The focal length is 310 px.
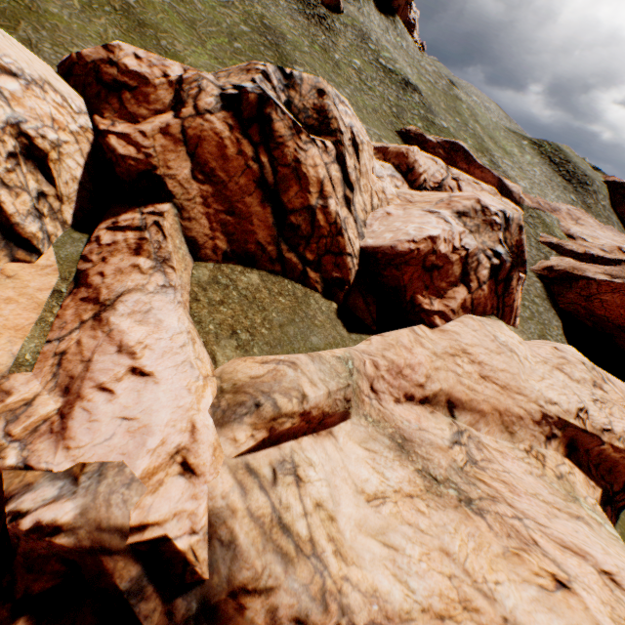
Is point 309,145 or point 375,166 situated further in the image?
point 375,166

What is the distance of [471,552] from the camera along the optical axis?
957 centimetres

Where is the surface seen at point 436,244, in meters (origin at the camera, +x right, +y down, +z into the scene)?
(7.04, -3.87, 17.81)

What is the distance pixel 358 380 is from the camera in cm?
1472

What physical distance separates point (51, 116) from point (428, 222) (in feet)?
61.3

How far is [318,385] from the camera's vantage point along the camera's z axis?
1176cm

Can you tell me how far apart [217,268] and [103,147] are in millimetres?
7145

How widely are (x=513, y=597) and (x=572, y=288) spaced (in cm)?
3027

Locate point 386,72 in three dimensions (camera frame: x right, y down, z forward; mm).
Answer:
(10411, -33852, 44125)

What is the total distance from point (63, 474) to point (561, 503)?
16.9 metres

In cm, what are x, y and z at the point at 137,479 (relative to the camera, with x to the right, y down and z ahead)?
(-442, 422, 788)

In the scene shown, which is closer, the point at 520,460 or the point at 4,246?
the point at 4,246

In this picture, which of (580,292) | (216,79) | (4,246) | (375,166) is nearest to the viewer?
(4,246)

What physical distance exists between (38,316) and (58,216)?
14.5 ft

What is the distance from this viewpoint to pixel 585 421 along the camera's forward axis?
16219 millimetres

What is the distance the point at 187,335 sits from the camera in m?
11.8

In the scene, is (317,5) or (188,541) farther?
(317,5)

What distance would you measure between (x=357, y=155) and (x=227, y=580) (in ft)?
69.5

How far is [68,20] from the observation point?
65.5 ft

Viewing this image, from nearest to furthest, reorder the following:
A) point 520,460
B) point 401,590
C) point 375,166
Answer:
point 401,590 < point 520,460 < point 375,166

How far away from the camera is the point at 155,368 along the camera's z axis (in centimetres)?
1020

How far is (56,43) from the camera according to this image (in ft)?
60.6

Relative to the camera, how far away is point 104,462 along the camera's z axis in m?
8.02
